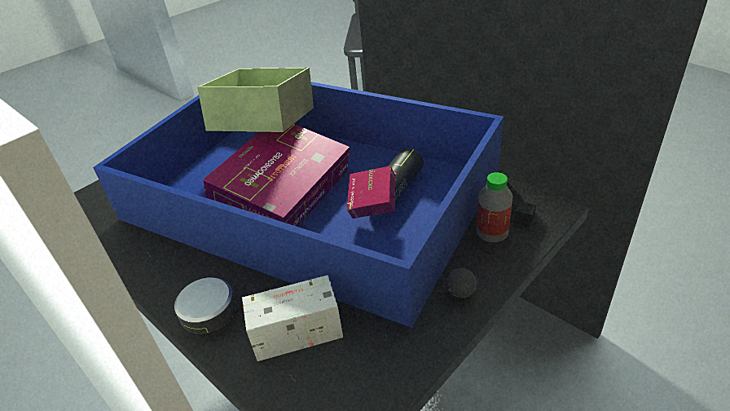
<question>Please tell me the depth of the box @ [371, 192] as seen from the camera.
[A] 1.657 m
[B] 0.471 m
[C] 0.884 m</question>
<answer>[C] 0.884 m</answer>
<question>How far does the ball @ [461, 283] sit from the can @ [205, 305]?
[A] 1.429 m
[B] 0.370 m
[C] 0.581 m
[D] 0.911 m</question>
<answer>[B] 0.370 m</answer>
<question>Distance, the spot at pixel [387, 139] to the box @ [371, 192]?
[A] 0.237 m
[B] 0.122 m</question>
<answer>[A] 0.237 m</answer>
<question>the can @ [205, 305] or the spot at pixel [296, 188] nearer to camera
[A] the spot at pixel [296, 188]
[B] the can @ [205, 305]</question>
<answer>[B] the can @ [205, 305]</answer>
<question>Say the depth of the ball @ [461, 283].
[A] 0.766 m
[B] 0.366 m</question>
<answer>[A] 0.766 m</answer>
<question>distance from camera to the spot at pixel [490, 269]?
[A] 0.427 m
[B] 0.831 m</question>
<answer>[B] 0.831 m</answer>
<question>The spot at pixel [269, 329] and the spot at pixel [340, 139]: how much farther off is the second one?
[A] 0.443 m
[B] 0.293 m</question>
<answer>[A] 0.443 m</answer>
